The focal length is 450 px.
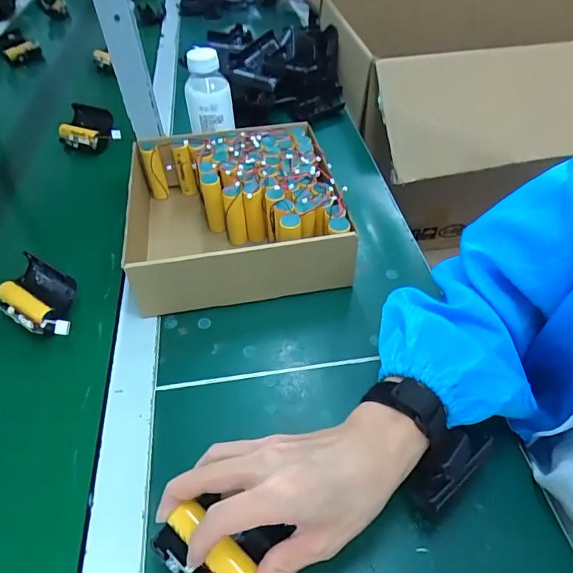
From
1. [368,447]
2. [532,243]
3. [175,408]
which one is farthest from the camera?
[175,408]

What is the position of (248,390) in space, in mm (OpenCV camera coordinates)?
(-35, 95, 412)

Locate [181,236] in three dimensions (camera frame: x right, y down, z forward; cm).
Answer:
(-13.3, -6.3, 56.9)

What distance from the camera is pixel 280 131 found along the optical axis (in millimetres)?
575

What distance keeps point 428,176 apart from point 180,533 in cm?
55.0

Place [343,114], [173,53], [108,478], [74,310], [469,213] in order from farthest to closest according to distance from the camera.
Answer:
[173,53]
[469,213]
[343,114]
[74,310]
[108,478]

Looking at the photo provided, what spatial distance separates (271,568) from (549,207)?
0.298 meters

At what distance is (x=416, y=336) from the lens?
12.99 inches

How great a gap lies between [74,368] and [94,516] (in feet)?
0.566

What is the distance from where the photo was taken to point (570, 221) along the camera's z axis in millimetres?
304

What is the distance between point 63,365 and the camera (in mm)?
469

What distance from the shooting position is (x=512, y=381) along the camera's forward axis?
0.315 m

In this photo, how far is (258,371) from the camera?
42.1cm

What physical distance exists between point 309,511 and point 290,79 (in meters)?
0.715

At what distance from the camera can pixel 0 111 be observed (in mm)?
1100

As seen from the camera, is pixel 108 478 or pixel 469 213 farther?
pixel 469 213

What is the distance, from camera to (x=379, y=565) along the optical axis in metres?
0.316

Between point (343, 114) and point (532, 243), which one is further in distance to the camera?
point (343, 114)

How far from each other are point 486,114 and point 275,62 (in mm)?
367

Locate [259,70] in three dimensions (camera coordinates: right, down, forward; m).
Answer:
(-0.049, -0.395, 0.824)

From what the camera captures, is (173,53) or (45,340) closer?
(45,340)

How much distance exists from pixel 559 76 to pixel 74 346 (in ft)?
2.463

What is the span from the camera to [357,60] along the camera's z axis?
87.8 cm
